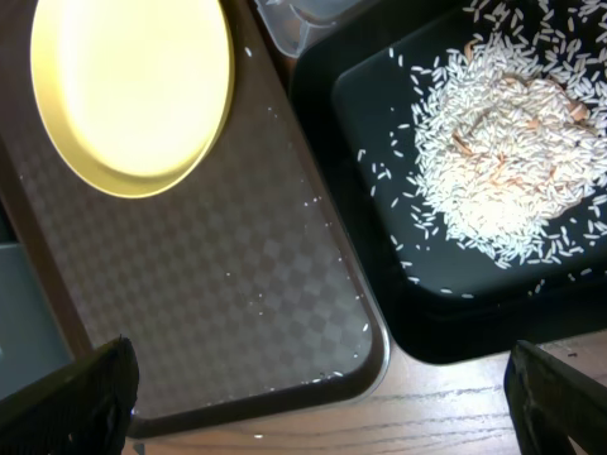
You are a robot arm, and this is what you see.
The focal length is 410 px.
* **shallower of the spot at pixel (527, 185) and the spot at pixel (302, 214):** the spot at pixel (527, 185)
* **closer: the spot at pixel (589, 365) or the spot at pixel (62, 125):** the spot at pixel (589, 365)
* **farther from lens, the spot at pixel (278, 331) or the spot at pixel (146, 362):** the spot at pixel (146, 362)
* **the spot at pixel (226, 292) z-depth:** 318 millimeters
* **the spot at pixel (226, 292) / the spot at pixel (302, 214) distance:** 91 millimeters
